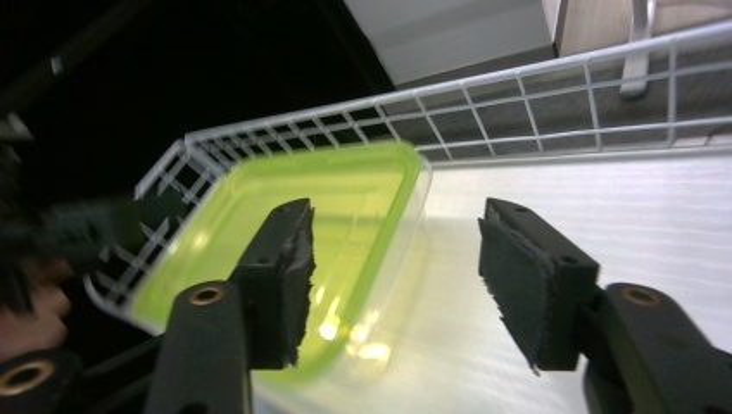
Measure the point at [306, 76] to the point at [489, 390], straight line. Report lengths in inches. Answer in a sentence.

As the crow flies, the point at [306, 76] to the point at [489, 390] is 61.2 in.

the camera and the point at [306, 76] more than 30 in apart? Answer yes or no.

Yes.

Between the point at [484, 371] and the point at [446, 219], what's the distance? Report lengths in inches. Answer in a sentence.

Measured point to point, the point at [484, 371] and the point at [446, 219] are 3.1 in apart.

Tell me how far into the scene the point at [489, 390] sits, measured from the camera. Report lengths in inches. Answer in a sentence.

The point at [489, 390] has a depth from the camera of 5.4 in.

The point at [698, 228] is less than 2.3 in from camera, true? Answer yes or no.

No.

